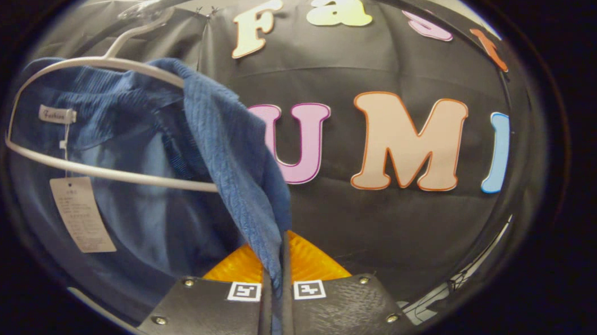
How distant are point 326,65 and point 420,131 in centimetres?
35.0

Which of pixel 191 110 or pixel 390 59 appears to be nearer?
pixel 191 110

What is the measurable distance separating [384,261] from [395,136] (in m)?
0.451

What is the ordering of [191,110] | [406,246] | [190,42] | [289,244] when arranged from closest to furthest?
[191,110] → [289,244] → [406,246] → [190,42]

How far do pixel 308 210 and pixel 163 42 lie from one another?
1.026 metres

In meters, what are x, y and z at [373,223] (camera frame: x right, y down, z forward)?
(0.232, 0.195, 0.490)

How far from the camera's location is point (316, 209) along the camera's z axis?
1.808 ft

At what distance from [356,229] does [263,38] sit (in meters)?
0.852

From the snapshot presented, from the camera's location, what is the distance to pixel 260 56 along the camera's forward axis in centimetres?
54.6

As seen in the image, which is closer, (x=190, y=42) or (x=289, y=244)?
(x=289, y=244)

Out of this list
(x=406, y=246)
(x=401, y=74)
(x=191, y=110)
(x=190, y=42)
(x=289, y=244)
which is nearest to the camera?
(x=191, y=110)

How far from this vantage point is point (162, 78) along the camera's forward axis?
0.082m

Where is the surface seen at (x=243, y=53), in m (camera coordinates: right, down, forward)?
(-0.211, -0.532, 0.572)

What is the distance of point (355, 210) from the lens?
0.508 metres

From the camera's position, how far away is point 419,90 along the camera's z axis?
374mm

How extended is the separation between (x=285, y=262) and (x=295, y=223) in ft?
1.677

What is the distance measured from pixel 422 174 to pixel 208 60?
1.009m

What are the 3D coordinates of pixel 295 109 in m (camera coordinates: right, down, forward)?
(-0.007, -0.202, 0.526)

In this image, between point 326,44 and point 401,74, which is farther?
point 326,44

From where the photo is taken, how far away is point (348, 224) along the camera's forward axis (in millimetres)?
518

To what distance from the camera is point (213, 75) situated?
0.642 m

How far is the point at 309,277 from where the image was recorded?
7.8 cm

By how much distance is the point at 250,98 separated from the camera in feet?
1.913
